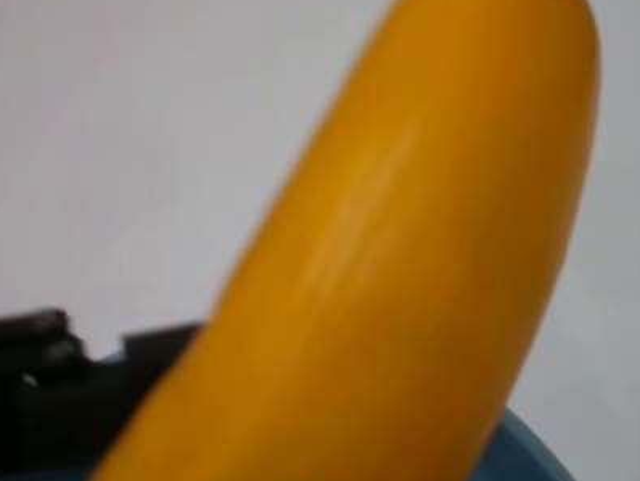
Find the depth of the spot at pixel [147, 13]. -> Roughly 53.3 cm from the viewpoint.
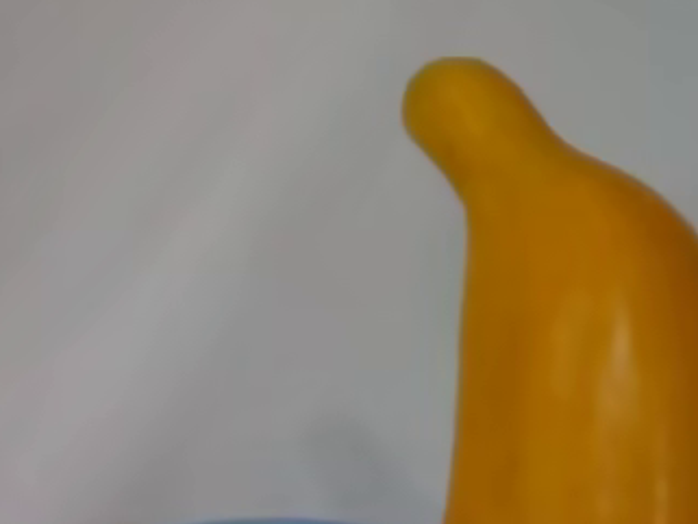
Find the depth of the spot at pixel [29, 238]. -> Roughly 36.6 cm from the viewpoint.
